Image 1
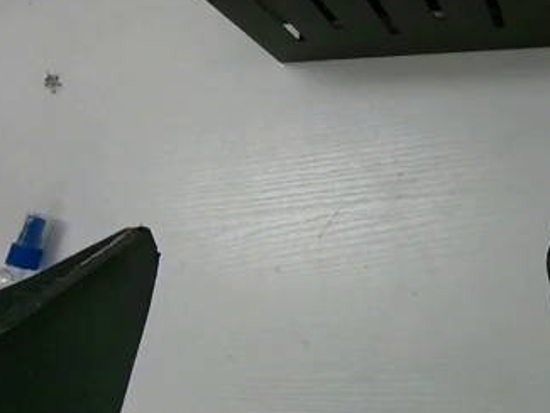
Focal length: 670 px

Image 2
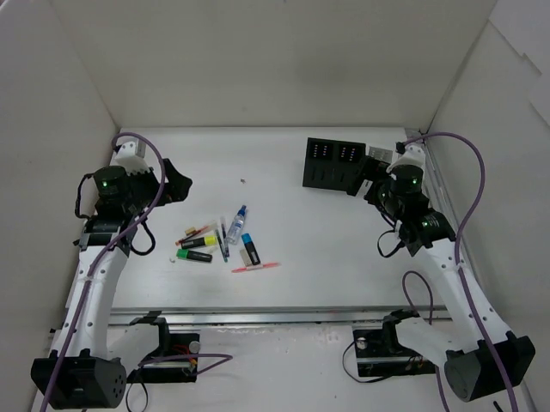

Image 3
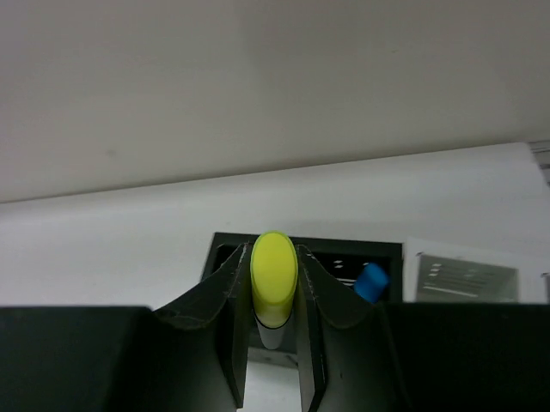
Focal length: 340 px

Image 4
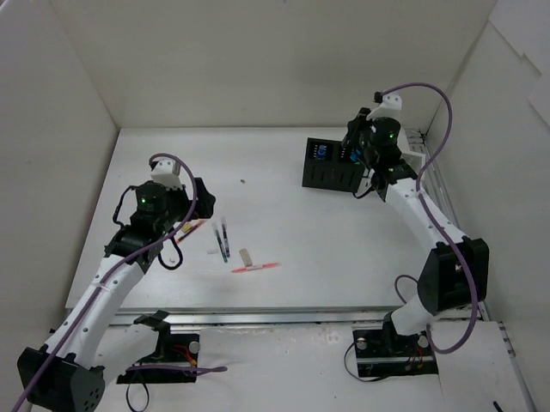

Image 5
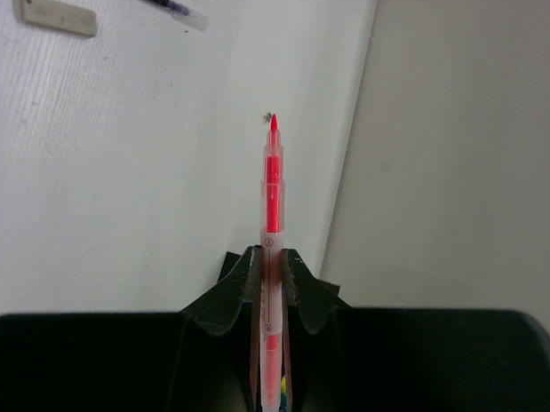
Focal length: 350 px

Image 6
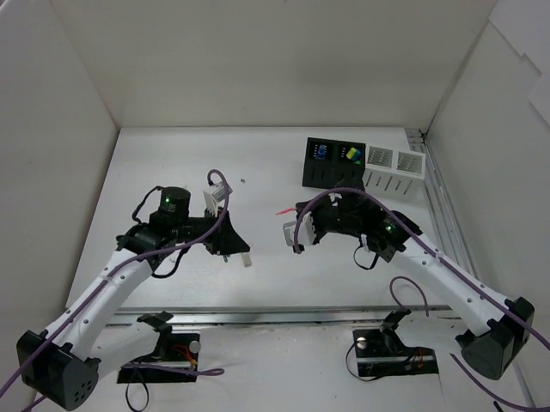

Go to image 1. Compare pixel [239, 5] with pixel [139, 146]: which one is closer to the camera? pixel [239, 5]
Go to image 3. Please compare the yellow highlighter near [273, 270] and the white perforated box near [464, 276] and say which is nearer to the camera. the yellow highlighter
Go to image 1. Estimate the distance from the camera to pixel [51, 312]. 10.8 centimetres
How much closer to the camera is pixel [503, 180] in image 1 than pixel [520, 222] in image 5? 15.4 centimetres
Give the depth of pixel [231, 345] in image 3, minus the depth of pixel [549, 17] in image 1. -27.1 centimetres
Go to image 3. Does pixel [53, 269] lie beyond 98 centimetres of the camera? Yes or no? no
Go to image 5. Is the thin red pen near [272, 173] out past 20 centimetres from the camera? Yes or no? no
